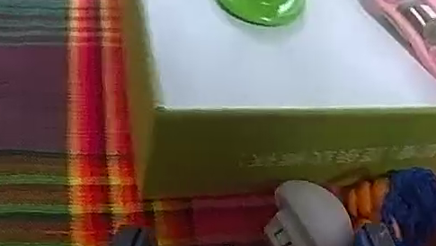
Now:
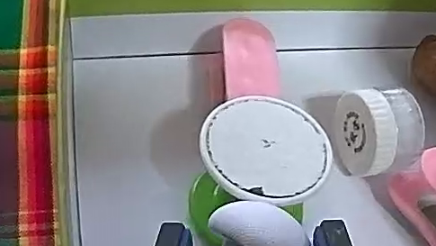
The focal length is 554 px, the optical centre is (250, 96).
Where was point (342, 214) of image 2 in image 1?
[336, 12]
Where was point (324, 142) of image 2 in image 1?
out of view
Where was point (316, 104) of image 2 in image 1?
out of view
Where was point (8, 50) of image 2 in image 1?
out of view
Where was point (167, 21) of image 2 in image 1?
out of view
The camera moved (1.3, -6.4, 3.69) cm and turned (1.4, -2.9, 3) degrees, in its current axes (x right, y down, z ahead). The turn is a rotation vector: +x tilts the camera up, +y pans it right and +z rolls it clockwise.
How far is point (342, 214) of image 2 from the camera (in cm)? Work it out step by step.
Same point in image 1: (336, 12)
Lens distortion: small
Without the rotation = (336, 12) rotated by (-1.4, 2.9, -3) degrees = (360, 20)
Parallax in y = 20 - 214 = -194 px
Pixels from centre = 20 - 96 = -76 px
Depth = (focal length * move down - pixels from centre * move ahead) / parallax = (554 * (-6.4) - (-76) * 3.69) / (-194) = (-3545.6 - (-280.44)) / (-194) = -3265.16 / (-194) = 16.8 cm
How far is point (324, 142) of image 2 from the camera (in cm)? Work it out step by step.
Same point in image 1: out of view, so can't triangulate
Depth by eye: about 14.2 cm
